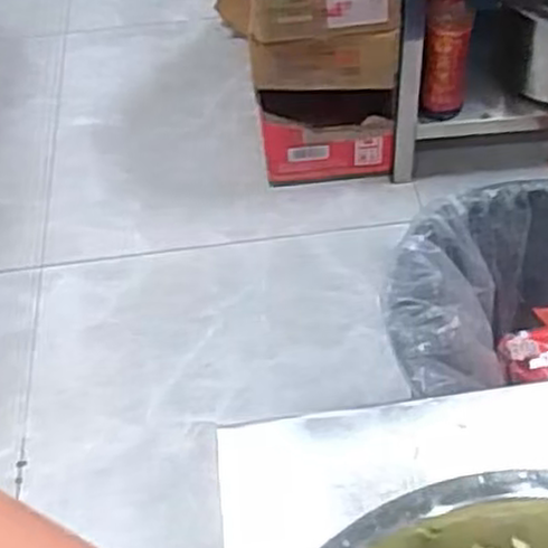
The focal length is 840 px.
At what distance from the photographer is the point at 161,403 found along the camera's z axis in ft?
5.084

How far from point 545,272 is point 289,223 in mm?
664

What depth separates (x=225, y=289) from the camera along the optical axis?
169.2 centimetres

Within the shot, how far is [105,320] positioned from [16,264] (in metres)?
0.242

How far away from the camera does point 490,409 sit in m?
0.589

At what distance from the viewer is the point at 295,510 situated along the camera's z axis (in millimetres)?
569

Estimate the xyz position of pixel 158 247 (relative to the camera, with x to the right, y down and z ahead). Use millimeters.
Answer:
(-239, -55, 1747)

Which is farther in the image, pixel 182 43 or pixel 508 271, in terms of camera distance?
pixel 182 43

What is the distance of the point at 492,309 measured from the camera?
119.7 centimetres

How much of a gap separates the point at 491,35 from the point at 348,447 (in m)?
1.427

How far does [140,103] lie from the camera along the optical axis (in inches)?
78.69

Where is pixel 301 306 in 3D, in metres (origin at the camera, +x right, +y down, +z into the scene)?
(0.054, 0.064, 1.649)

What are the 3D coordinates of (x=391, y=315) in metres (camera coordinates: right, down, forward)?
(0.147, 0.052, 1.040)

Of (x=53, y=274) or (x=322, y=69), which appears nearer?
(x=322, y=69)

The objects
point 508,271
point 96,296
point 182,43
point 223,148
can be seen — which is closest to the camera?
point 508,271

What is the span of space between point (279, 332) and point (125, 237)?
0.397 m

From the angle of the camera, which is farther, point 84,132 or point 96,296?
point 84,132

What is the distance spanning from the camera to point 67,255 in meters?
1.750

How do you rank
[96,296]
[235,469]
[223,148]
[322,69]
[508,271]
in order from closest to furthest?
[235,469] < [508,271] < [322,69] < [96,296] < [223,148]

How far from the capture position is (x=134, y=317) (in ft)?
5.480

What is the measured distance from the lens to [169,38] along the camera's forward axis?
2.145 m

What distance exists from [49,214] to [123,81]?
41.1cm

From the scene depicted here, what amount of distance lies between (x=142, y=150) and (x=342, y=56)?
0.605m
